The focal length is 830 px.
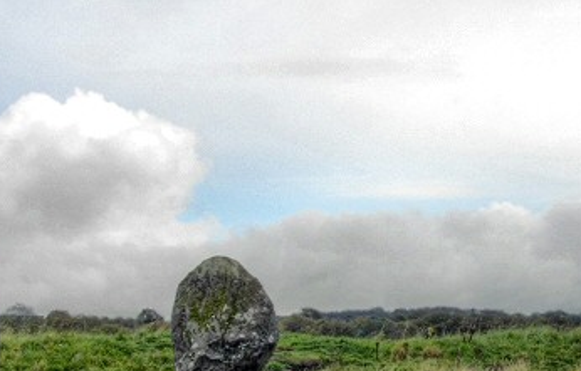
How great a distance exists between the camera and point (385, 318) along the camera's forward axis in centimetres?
5794

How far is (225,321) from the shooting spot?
62.3ft

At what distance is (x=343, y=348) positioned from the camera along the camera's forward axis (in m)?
30.9

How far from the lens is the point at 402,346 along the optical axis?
30.3m

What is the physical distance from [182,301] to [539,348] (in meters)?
16.0

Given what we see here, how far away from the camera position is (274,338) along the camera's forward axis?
19364 millimetres

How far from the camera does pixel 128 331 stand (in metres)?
34.4

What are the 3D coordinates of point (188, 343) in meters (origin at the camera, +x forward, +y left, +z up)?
(19.13, 2.33, -3.67)

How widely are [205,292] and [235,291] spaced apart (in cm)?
74

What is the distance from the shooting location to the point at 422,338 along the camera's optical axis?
33726 millimetres

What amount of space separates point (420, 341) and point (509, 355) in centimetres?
396

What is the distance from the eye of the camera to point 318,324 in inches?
1759

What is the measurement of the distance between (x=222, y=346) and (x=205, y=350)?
1.28 feet

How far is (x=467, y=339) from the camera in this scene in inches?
1232

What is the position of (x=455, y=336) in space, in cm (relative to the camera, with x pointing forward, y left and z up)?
(3303, -674, -618)

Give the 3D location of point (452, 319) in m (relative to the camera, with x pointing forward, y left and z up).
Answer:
(45.73, -9.13, -7.61)

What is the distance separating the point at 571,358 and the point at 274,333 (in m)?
14.8
